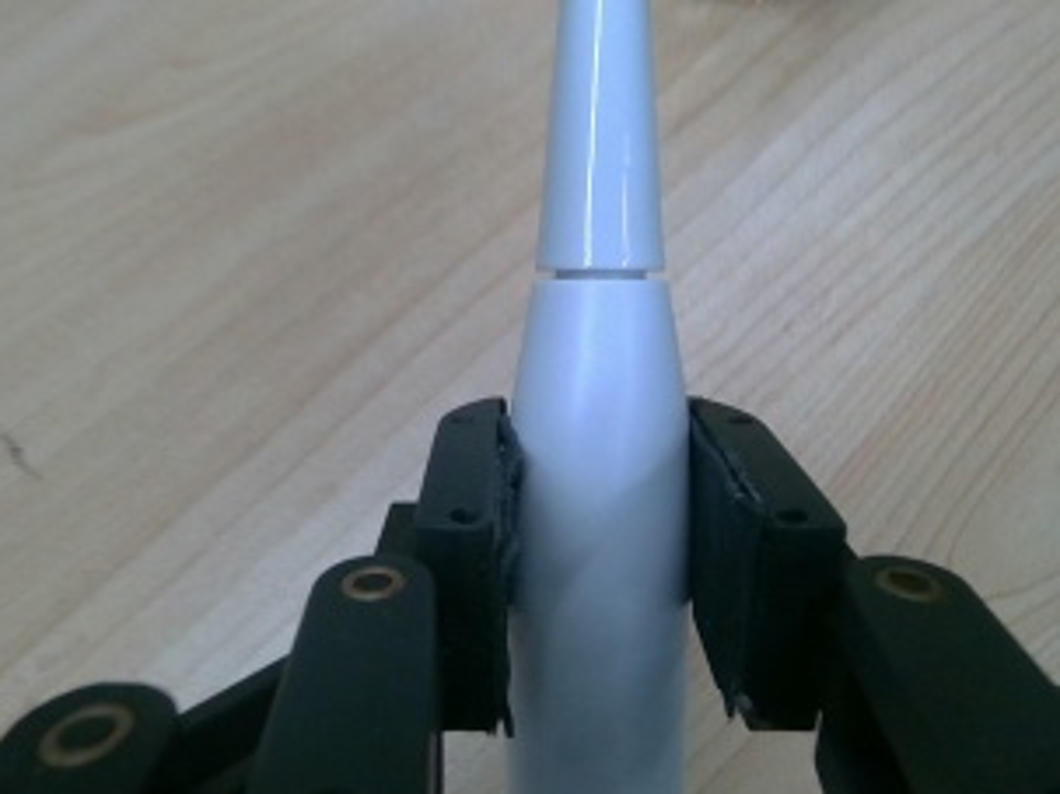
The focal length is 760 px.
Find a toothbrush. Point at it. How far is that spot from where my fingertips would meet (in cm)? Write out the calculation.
Where the fingertips would meet: at (579, 470), depth: about 11.4 cm
Toothbrush: at (599, 383), depth: about 9.1 cm
Ahead = object depth - fingertip depth = 9.1 - 11.4 = -2.3 cm
Right of the fingertips: about 0.1 cm
Down from the fingertips: about -1.2 cm
Straight-line distance = sqrt(ahead^2 + right^2 + down^2) = sqrt((-2.3)^2 + 0.1^2 + (-1.2)^2) = 2.6 cm
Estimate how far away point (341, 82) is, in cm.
20.5
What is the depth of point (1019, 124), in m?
0.19
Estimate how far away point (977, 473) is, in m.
0.17
